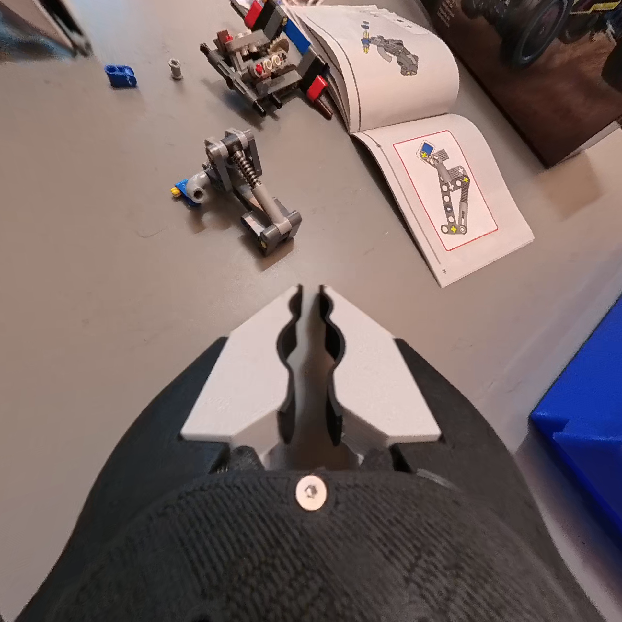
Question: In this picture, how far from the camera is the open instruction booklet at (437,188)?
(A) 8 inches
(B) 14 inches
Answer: (A)

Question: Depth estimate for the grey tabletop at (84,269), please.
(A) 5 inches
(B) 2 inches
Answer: (A)

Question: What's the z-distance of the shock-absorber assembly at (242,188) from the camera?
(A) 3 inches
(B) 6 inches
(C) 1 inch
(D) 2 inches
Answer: (B)

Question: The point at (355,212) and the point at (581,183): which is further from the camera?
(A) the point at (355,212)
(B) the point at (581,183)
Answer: (B)

